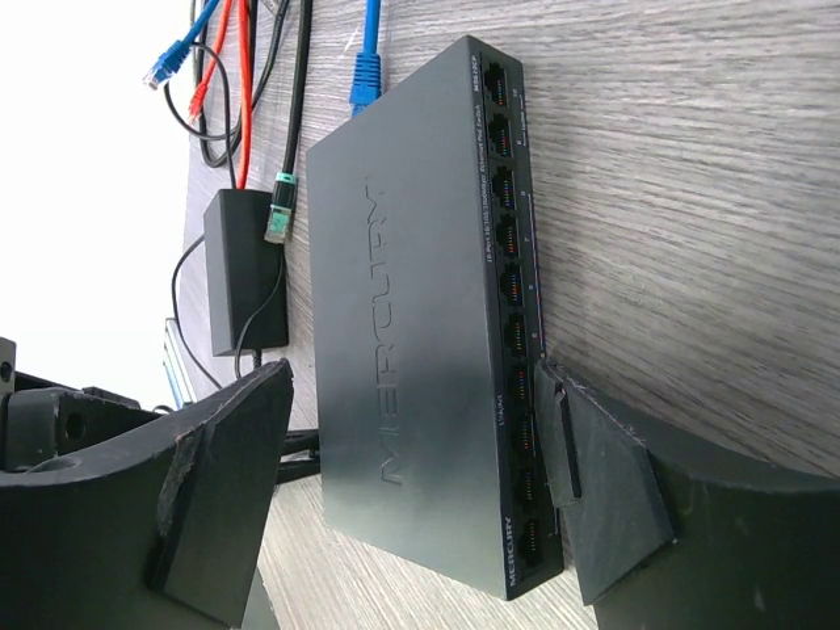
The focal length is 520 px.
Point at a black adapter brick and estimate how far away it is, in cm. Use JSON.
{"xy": [243, 263], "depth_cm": 32.8}
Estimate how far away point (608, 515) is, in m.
0.092
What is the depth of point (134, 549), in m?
0.069
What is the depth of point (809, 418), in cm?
10.0
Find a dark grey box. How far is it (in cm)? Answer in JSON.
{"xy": [427, 289], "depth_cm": 15.7}
